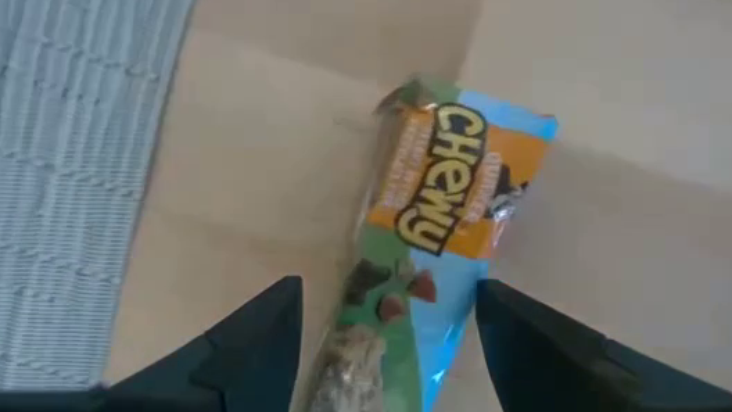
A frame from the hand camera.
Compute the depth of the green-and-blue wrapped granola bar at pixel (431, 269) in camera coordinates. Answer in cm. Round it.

Approximately 10 cm

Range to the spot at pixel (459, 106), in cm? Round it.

Approximately 10 cm

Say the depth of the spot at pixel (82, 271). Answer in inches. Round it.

Approximately 5 in

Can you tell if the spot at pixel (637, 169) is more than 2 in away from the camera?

Yes

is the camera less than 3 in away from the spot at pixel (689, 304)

No

